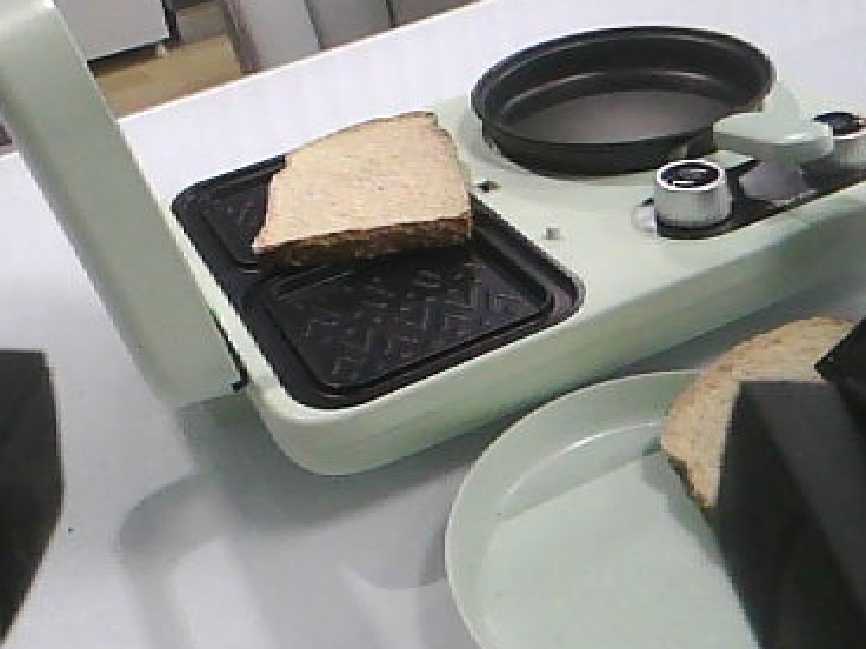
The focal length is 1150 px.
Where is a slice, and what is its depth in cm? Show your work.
Position in the image: (375, 189)
Edges: (269, 204), (462, 173)
Size in pixels = √((462 - 269)² + (204 - 173)²) = 195 px
True size ≈ 10.1 cm
Depth = focal length × true size / size in pixels = 1150 × 10.1 / 195 = 59.6 cm
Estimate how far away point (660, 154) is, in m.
0.577
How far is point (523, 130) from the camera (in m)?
0.655
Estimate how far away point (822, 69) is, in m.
0.803
